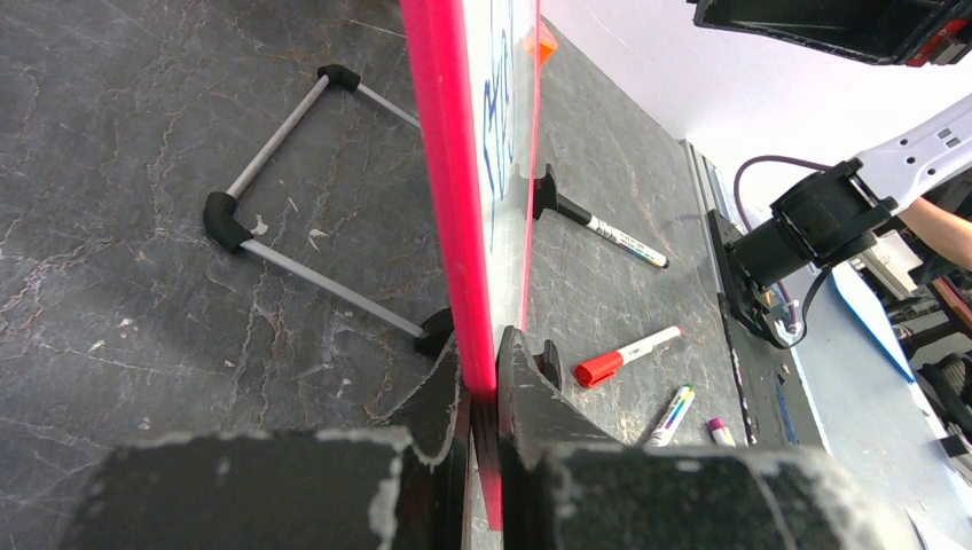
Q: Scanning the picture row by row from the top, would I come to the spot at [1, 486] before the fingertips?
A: No.
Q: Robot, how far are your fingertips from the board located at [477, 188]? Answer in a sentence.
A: From the end effector fingertips to the board located at [477, 188] it is 3.4in.
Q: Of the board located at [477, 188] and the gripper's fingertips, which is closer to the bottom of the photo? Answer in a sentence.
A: The gripper's fingertips are closer to the bottom edge than the board located at [477, 188].
